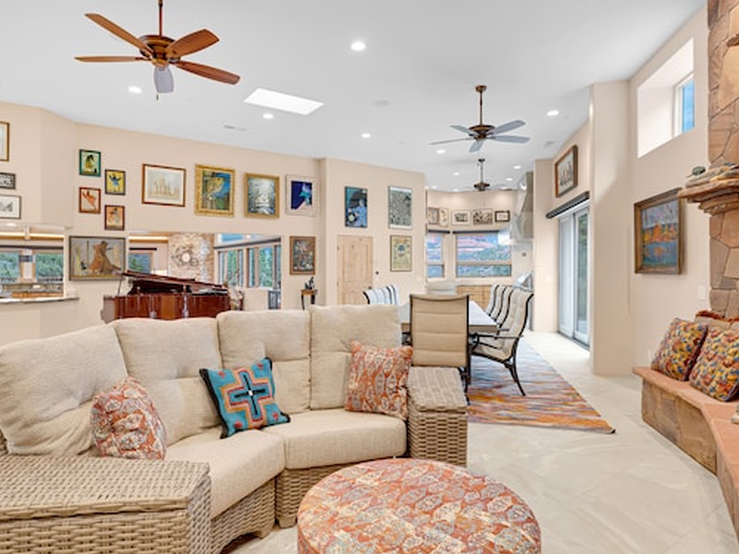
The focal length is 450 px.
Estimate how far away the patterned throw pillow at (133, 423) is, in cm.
167.4
